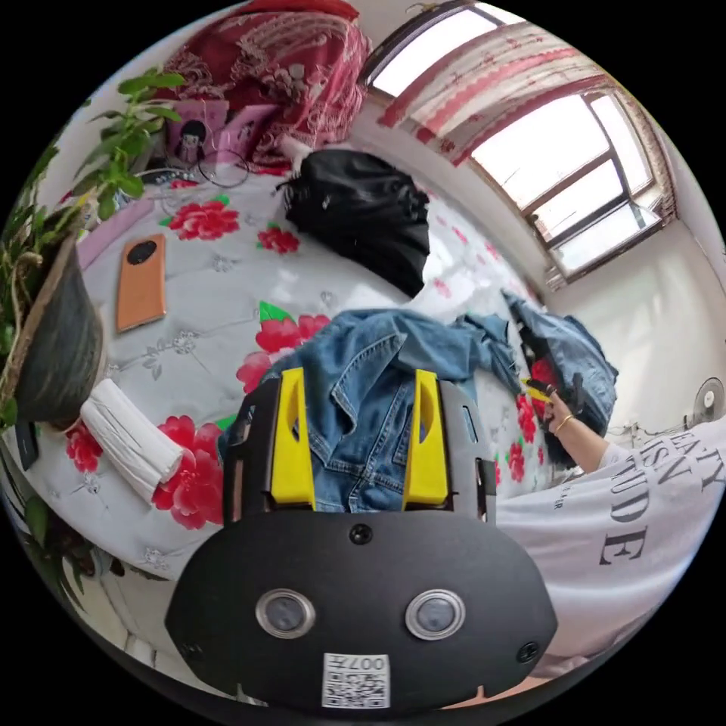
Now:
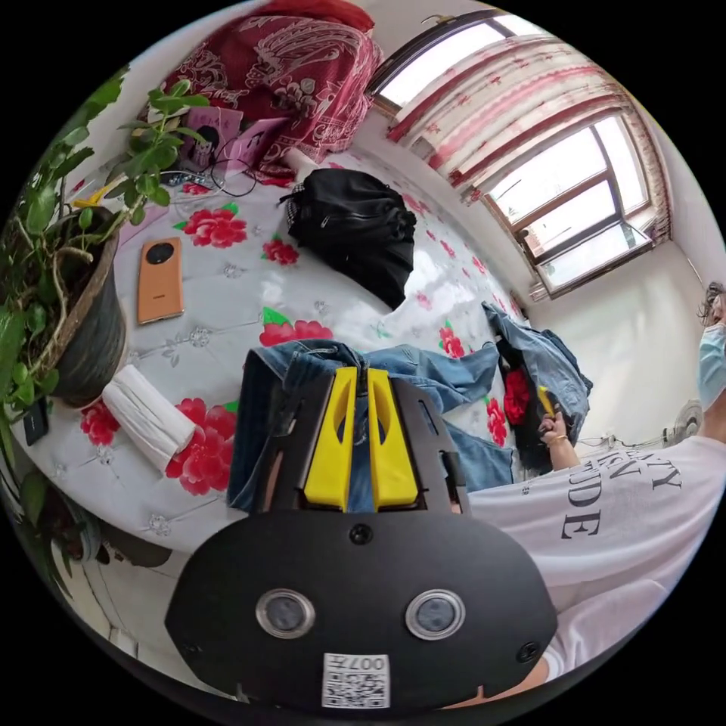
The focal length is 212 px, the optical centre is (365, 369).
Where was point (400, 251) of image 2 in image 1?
[414, 233]
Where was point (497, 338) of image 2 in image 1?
[519, 326]
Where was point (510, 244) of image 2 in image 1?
[521, 229]
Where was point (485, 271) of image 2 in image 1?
[498, 257]
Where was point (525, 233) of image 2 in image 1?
[535, 217]
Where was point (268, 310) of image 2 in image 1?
[266, 305]
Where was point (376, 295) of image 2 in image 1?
[391, 282]
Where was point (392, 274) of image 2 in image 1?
[407, 258]
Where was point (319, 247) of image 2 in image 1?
[322, 232]
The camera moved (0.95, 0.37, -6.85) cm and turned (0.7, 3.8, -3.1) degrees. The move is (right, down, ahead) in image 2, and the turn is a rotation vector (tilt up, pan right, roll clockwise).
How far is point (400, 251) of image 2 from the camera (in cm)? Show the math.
Same point in image 1: (414, 233)
Lens distortion: too large to triangulate
Depth ≈ 52.5 cm
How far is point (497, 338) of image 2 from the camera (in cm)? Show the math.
Same point in image 1: (519, 326)
Lens distortion: too large to triangulate
Depth ≈ 106.1 cm
